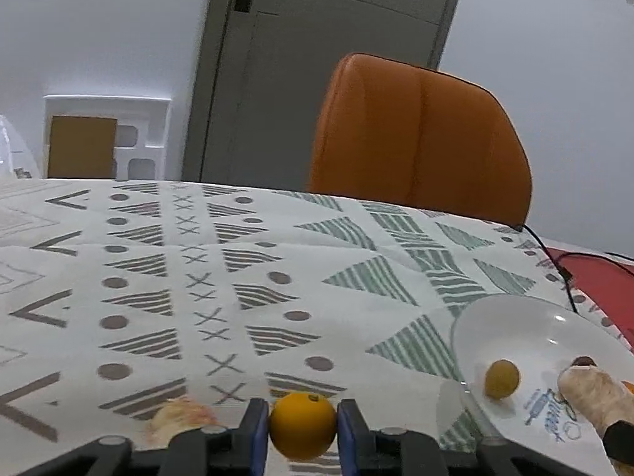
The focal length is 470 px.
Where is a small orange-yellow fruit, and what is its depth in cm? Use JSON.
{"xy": [304, 419], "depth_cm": 13.1}
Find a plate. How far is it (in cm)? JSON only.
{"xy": [534, 332], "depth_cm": 34.3}
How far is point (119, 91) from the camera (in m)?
1.398
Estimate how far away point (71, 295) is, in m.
0.288
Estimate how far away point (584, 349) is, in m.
0.338
